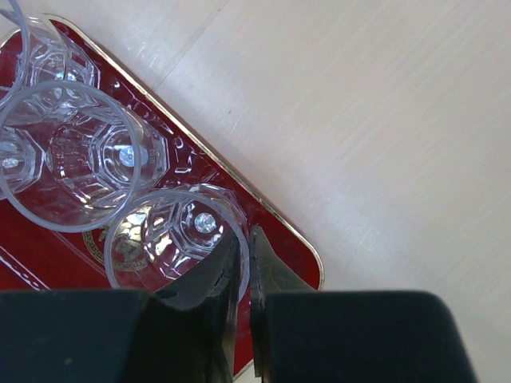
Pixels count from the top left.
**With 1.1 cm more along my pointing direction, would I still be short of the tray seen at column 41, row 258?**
Yep.

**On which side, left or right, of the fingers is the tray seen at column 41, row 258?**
Going by the photo, left.

